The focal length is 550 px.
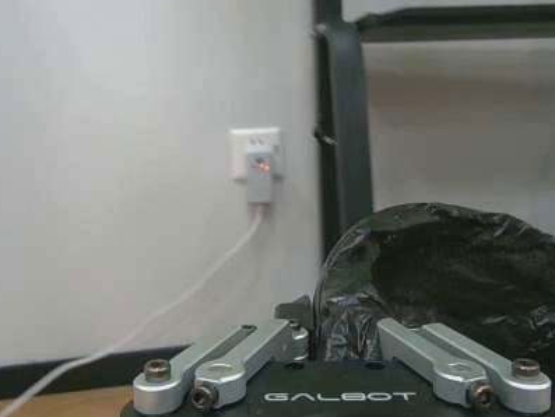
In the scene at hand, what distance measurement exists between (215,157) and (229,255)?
17.2cm

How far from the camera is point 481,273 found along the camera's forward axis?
29.0 cm

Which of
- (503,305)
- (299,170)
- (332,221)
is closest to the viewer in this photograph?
(503,305)

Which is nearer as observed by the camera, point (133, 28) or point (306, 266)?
point (133, 28)

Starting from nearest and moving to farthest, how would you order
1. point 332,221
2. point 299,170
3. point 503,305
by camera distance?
point 503,305
point 332,221
point 299,170

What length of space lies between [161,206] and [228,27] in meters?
0.31

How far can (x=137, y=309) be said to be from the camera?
959mm

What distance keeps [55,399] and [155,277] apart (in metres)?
0.26

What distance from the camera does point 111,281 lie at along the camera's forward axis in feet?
3.09

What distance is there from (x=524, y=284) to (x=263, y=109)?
680 mm

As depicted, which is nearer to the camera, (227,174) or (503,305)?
(503,305)

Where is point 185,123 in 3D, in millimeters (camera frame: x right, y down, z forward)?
(-151, -139, 903)

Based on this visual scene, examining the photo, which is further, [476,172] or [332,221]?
[476,172]

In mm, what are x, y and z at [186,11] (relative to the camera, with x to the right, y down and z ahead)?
(-144, -311, 864)

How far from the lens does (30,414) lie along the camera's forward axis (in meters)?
0.90

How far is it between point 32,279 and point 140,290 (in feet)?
0.57

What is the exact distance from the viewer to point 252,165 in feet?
2.97

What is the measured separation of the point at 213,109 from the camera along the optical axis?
2.965 feet

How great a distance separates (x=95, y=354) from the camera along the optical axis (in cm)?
96.2

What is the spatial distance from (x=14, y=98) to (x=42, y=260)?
0.27 meters

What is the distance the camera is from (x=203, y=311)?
3.204 feet

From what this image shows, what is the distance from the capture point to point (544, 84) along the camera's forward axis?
0.97m

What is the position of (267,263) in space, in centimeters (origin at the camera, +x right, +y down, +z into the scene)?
(-1.7, 9.6, 97.4)
